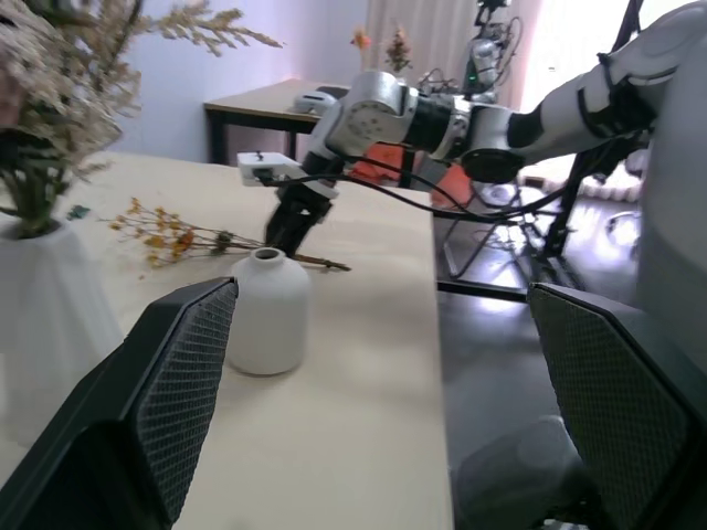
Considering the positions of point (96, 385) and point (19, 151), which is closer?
point (96, 385)

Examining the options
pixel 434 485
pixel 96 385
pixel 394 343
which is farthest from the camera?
pixel 394 343

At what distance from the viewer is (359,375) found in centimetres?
37.0

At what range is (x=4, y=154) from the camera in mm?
192

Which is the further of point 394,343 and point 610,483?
point 394,343

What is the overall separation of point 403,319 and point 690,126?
0.927 feet

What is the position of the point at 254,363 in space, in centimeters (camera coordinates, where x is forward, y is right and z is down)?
(34.9, -7.9, 7.8)

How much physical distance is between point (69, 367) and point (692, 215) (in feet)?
1.336

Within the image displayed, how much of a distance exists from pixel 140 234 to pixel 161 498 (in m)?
0.557

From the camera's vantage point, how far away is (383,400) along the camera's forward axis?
1.141ft

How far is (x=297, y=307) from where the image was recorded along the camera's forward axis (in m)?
0.337

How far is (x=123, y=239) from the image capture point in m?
0.546

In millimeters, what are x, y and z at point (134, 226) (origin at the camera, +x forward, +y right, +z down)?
(570, -289, -53)

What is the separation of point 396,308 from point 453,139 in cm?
18.8

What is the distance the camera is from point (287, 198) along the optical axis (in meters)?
0.466

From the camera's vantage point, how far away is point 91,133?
7.46 inches

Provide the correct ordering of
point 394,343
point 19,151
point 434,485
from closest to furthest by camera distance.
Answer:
point 19,151, point 434,485, point 394,343

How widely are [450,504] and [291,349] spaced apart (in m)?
0.158

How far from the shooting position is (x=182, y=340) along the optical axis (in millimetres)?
71

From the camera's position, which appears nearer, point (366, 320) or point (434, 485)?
point (434, 485)

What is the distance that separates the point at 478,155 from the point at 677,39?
179mm

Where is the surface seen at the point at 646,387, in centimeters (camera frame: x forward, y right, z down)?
(6.4, 4.4, 1.8)

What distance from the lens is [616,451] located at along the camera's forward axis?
7.0 centimetres
